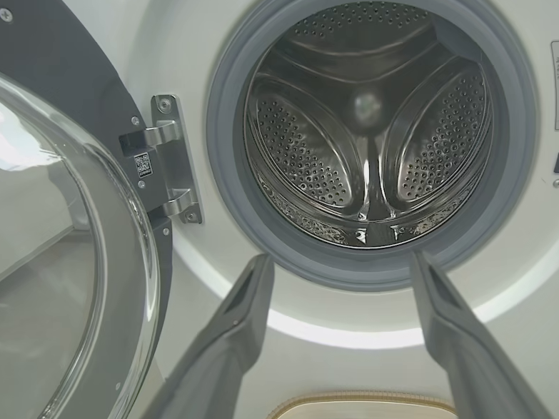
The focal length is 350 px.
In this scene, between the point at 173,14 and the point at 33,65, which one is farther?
the point at 173,14

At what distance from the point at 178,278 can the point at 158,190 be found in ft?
0.433

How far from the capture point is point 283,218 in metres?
0.404

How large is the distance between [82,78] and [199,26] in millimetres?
106

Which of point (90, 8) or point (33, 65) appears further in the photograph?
point (90, 8)

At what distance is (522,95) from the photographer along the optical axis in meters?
0.282

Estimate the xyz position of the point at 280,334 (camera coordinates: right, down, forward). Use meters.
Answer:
(0.002, 0.156, 0.434)

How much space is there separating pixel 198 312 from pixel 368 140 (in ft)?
1.285

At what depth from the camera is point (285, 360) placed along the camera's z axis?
0.452m

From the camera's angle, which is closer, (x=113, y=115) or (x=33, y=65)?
(x=33, y=65)

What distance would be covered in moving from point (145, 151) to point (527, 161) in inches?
14.04

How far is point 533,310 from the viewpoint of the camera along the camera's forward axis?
0.344 meters

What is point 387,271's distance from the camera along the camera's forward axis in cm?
38.3

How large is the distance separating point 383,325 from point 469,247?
0.142 m

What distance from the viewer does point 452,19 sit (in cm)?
27.5

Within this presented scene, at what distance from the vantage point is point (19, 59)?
0.232m

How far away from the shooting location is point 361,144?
610 mm

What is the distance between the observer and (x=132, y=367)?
12.15 inches

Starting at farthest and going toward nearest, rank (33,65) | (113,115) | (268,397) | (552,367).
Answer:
(268,397) → (552,367) → (113,115) → (33,65)

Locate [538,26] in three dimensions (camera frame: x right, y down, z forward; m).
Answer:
(0.211, -0.152, 0.254)

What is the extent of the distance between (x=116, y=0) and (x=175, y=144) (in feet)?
0.411

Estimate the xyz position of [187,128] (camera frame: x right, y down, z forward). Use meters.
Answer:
(-0.087, -0.078, 0.359)

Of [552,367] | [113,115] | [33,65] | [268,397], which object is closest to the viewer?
[33,65]
